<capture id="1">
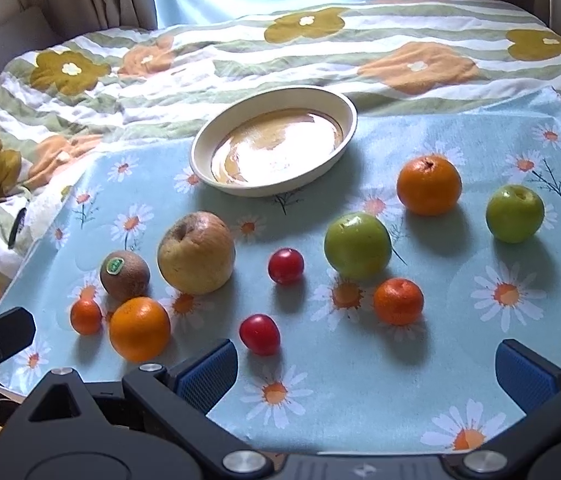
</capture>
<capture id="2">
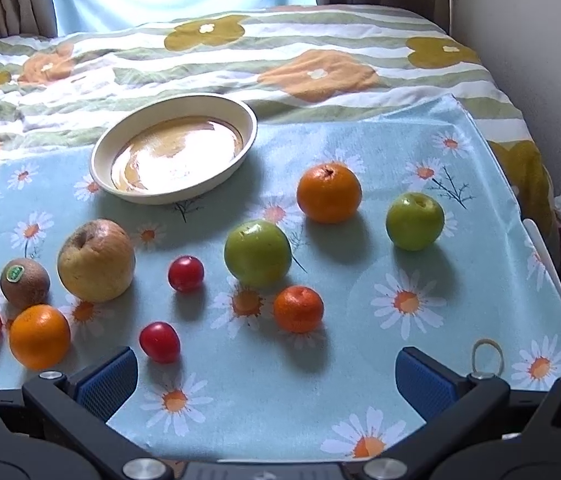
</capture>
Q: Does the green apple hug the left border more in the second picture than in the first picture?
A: yes
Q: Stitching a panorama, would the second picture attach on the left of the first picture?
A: no
